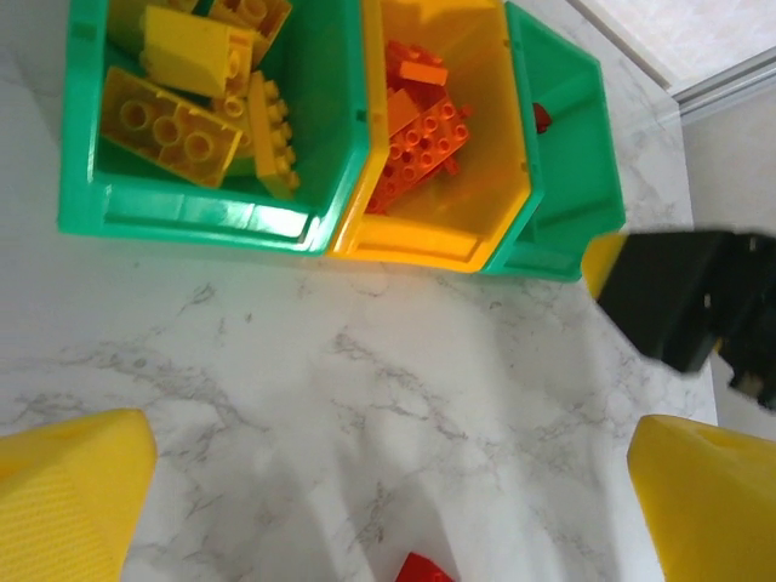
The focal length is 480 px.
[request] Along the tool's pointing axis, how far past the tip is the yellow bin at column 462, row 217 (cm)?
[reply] 24.4 cm.
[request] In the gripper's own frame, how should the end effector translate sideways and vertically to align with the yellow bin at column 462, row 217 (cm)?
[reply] Right: 4.7 cm / down: 4.7 cm.
